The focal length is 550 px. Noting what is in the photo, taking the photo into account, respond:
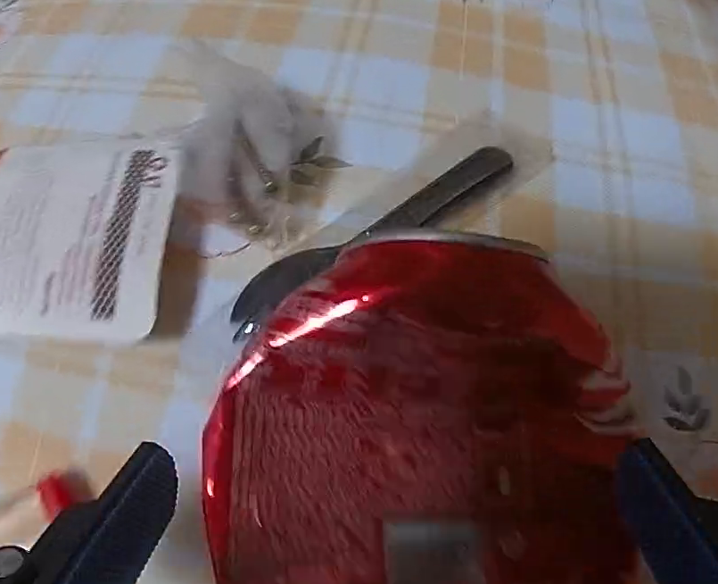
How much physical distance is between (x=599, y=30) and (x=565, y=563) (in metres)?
0.23

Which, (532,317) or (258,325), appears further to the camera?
(258,325)

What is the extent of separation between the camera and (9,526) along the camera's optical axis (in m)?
0.12

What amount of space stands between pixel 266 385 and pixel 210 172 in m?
0.08

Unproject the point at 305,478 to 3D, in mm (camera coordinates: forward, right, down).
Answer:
(95, -10, 33)

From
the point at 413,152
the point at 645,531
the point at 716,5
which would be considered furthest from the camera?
the point at 716,5

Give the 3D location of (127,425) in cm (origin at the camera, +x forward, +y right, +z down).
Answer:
(13.5, -6.2, 3.5)

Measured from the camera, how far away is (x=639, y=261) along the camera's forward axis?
6.45 inches

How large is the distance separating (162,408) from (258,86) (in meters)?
0.11

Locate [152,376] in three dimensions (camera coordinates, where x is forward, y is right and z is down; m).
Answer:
(0.141, -0.056, 0.023)

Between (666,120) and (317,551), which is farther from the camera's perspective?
(666,120)

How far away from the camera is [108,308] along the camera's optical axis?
0.14 meters

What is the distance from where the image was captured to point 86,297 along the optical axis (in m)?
0.14

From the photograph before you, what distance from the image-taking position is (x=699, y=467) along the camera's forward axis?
0.14 metres

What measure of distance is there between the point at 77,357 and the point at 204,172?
6.6cm

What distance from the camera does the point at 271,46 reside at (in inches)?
7.77

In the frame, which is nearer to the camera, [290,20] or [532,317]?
[532,317]

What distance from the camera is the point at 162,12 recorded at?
0.677 feet

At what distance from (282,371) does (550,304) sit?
0.174ft

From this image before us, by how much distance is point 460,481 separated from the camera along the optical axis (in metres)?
0.09

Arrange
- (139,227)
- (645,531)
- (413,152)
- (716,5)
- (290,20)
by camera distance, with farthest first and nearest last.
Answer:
(716,5) > (290,20) > (413,152) > (139,227) > (645,531)

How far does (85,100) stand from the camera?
183 mm

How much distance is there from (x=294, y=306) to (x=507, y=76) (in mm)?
144
